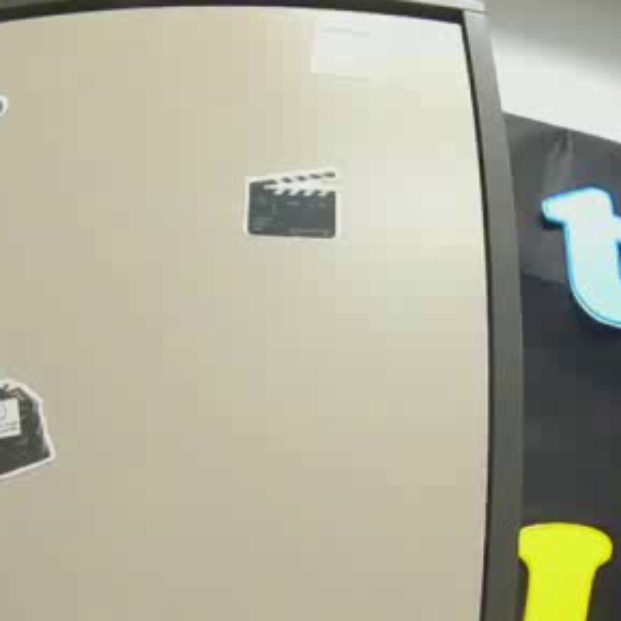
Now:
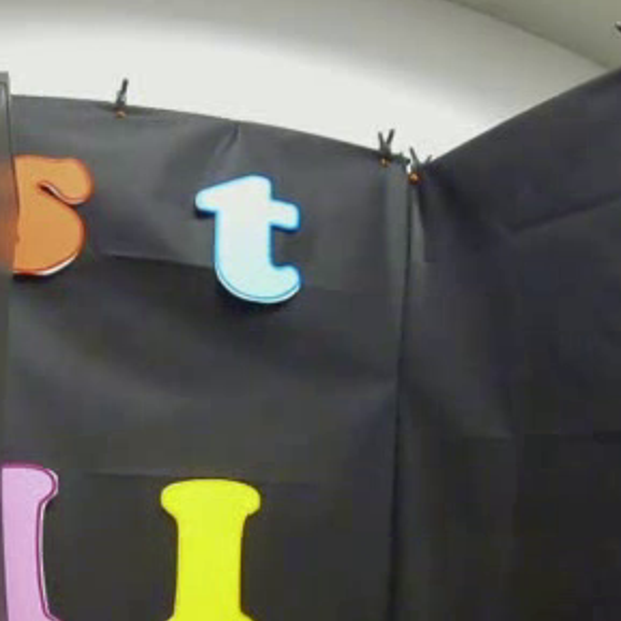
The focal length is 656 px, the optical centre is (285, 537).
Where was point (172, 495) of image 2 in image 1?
[528, 538]
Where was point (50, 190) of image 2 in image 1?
hidden
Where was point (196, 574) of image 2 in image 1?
out of view
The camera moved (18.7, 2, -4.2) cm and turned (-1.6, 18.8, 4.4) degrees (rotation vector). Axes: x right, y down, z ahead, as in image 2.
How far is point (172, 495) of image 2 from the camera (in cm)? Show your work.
Match in image 1: (528, 538)
Lens distortion: too large to triangulate
Depth: about 87.4 cm
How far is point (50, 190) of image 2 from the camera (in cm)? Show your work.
Match in image 1: hidden, so can't triangulate
Depth: about 73.3 cm
